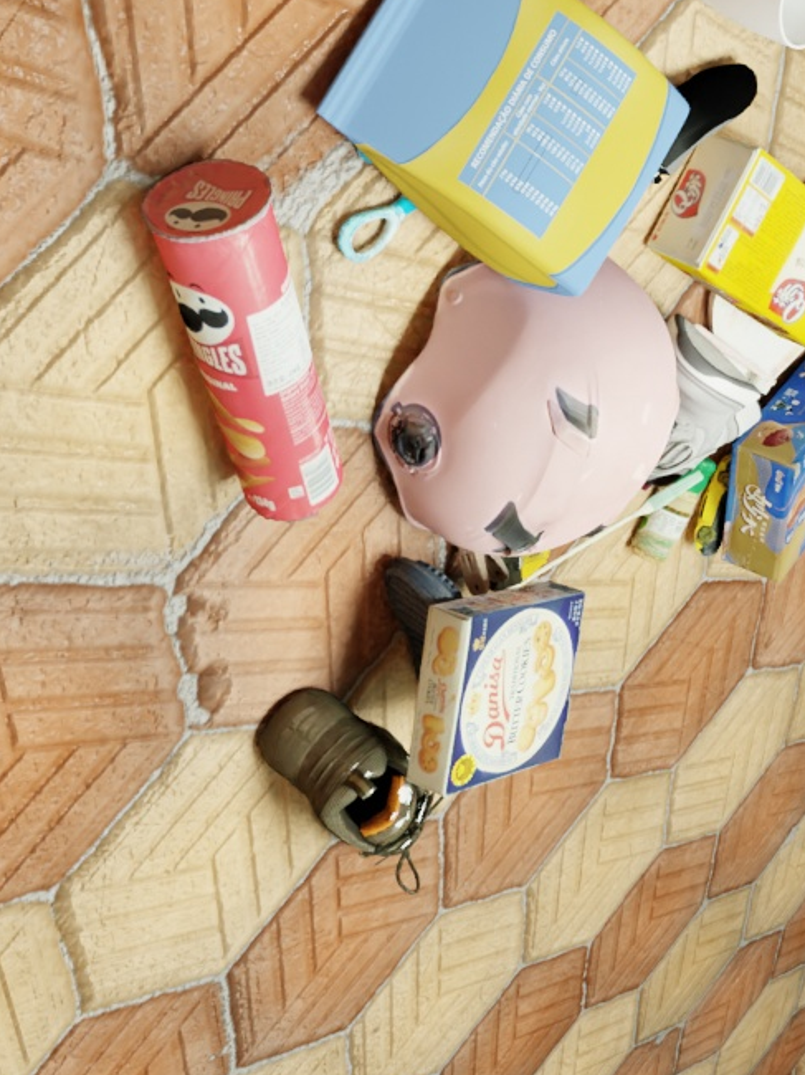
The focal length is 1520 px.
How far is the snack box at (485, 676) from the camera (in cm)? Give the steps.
Edge pixels: (495, 592), (495, 779)
Physical span across the view ≈ 14.4 cm
Apparent span = 779 - 592 = 187 px
Depth = focal length × physical span / apparent span = 1520 × 14.4 / 187 = 117.0 cm
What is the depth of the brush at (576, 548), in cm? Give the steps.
Edge pixels: (518, 571), (708, 477)
Physical span across the view ≈ 18.6 cm
Apparent span = √((708 - 518)² + (571 - 477)²) = 212 px
Depth = focal length × physical span / apparent span = 1520 × 18.6 / 212 = 133.4 cm
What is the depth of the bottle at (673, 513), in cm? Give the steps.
Edge pixels: (711, 459), (642, 555)
Physical span across the view ≈ 11.2 cm
Apparent span = √((711 - 642)² + (555 - 459)²) = 118 px
Depth = focal length × physical span / apparent span = 1520 × 11.2 / 118 = 144.3 cm
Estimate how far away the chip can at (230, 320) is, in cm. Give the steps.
Edge pixels: (193, 163), (315, 513)
Physical span across the view ≈ 22.4 cm
Apparent span = √((315 - 193)² + (513 - 163)²) = 371 px
Depth = focal length × physical span / apparent span = 1520 × 22.4 / 371 = 91.8 cm
